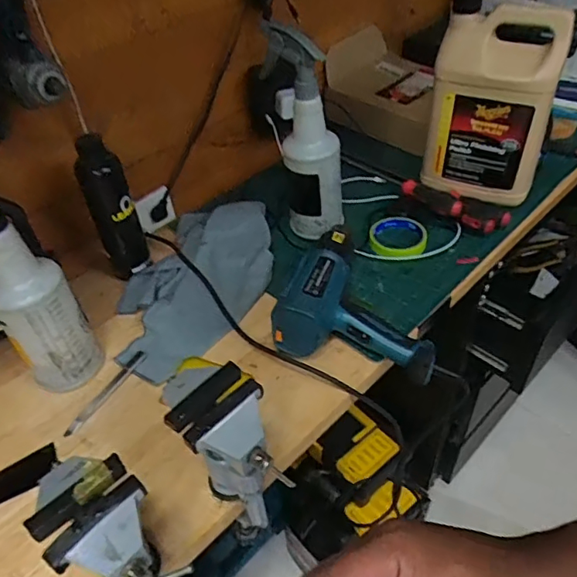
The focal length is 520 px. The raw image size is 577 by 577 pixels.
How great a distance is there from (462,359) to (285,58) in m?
0.612

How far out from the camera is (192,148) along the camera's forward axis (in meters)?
0.920

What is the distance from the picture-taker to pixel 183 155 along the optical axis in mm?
926

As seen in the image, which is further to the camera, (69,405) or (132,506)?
(69,405)

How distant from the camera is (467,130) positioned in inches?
31.30

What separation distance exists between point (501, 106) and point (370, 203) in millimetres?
242

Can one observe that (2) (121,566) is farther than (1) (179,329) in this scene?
No

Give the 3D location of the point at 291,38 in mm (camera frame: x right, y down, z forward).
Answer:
(3, -321, 669)

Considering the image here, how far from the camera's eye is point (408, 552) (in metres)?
0.234

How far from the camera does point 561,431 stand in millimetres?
1378

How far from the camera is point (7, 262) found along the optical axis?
54.4 cm

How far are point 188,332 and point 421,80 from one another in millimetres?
679

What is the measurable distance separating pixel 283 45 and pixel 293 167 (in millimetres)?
159

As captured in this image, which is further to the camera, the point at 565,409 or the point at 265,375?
the point at 565,409

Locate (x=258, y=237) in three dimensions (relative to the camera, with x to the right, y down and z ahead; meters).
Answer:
(-0.045, -0.076, 0.784)

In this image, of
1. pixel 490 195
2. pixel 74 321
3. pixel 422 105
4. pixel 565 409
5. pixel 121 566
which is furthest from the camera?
pixel 565 409

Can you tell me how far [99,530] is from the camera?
376mm

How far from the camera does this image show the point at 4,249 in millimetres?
536

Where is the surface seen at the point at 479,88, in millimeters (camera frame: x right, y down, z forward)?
(271, -283, 738)

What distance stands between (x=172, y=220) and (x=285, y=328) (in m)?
0.391

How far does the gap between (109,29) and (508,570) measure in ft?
2.784

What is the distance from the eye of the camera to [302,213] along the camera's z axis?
0.795 metres

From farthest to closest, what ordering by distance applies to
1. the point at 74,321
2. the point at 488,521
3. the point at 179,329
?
the point at 488,521 → the point at 179,329 → the point at 74,321
